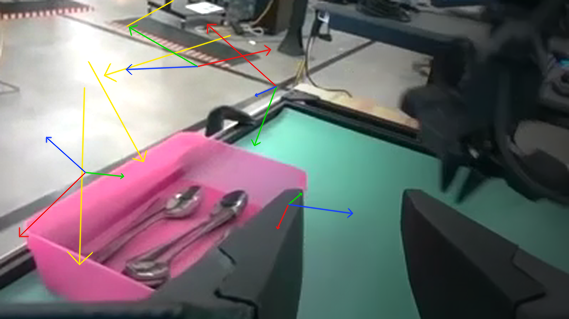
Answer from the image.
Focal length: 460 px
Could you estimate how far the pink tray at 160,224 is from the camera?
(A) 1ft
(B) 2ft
(B) 2ft

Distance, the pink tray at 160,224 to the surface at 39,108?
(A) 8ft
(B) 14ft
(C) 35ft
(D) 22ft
(A) 8ft

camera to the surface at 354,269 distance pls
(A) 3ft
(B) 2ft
(B) 2ft

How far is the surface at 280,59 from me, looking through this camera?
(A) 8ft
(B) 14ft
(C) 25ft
(B) 14ft

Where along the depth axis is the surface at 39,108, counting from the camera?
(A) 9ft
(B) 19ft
(A) 9ft

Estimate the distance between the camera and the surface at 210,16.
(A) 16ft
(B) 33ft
(A) 16ft

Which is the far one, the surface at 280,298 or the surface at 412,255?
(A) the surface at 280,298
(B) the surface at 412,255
(B) the surface at 412,255

